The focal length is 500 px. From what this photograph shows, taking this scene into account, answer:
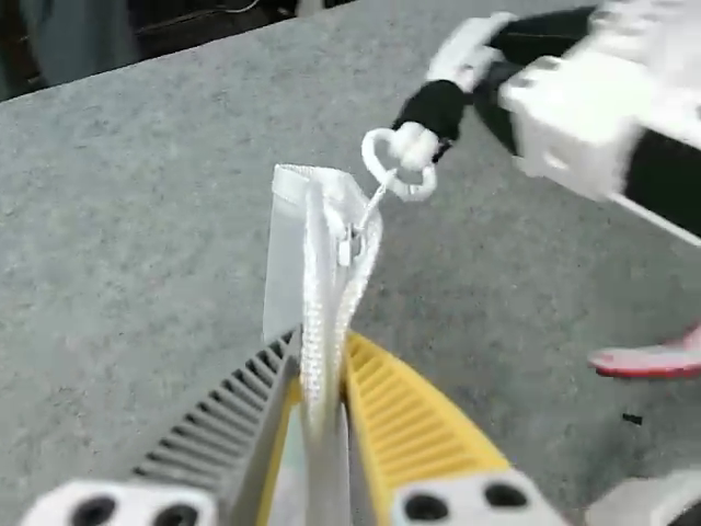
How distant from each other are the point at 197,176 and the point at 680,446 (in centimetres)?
43.3

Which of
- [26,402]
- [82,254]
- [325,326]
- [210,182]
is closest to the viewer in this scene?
[325,326]

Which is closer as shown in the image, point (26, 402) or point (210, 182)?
point (26, 402)

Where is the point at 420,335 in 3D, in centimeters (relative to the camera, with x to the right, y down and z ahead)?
(6.3, 6.2, 38.4)

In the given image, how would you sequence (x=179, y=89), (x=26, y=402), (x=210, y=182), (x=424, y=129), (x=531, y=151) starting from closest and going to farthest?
1. (x=531, y=151)
2. (x=424, y=129)
3. (x=26, y=402)
4. (x=210, y=182)
5. (x=179, y=89)

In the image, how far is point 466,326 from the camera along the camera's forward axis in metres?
0.390

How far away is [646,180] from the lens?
0.159m

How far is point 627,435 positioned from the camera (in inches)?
14.25

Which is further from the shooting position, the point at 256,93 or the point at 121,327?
the point at 256,93

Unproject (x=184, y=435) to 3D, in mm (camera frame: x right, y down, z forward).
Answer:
(-27, 32, 89)

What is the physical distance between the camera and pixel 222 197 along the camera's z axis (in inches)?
16.85

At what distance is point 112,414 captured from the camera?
1.126 ft

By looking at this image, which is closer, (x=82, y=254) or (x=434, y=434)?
(x=434, y=434)

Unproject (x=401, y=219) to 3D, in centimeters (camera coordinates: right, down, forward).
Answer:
(5.4, -3.1, 42.9)

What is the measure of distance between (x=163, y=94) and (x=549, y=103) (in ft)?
1.309

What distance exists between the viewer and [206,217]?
0.418 meters

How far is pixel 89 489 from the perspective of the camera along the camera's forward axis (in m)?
0.072

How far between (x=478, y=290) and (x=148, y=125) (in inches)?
12.92

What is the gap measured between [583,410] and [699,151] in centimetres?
27.8

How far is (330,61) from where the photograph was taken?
50.9 centimetres

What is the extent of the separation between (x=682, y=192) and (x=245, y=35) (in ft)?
1.536

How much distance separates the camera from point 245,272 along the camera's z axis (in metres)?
0.397

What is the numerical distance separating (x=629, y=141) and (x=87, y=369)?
35.6 cm
